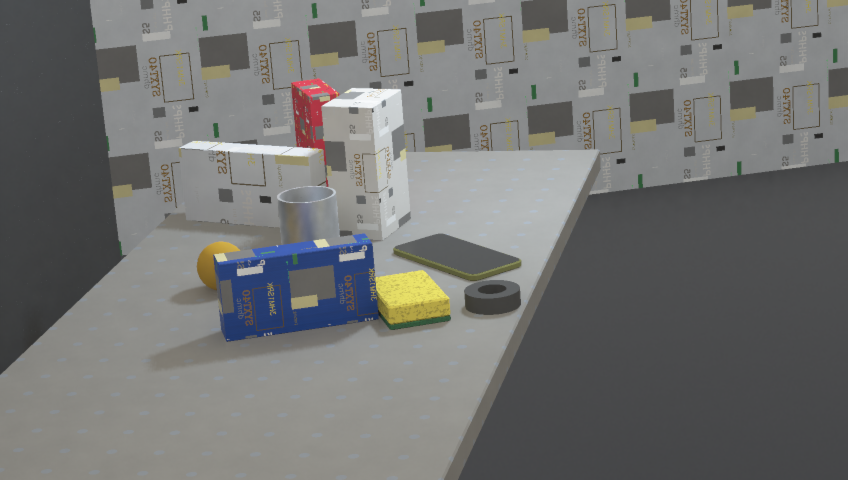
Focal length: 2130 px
Relative to the camera, is the box @ (x=296, y=287) farther off than point (x=228, y=215)?
A: Yes
B: No
B
What is the Euclidean distance between the phone @ (x=457, y=257) and the box @ (x=296, y=287)?
A: 43 cm
B: 26 cm
C: 69 cm
D: 16 cm
B
Of the two, the phone @ (x=457, y=257) and point (x=279, y=395), which one is farther back?
A: the phone @ (x=457, y=257)
B: point (x=279, y=395)
A
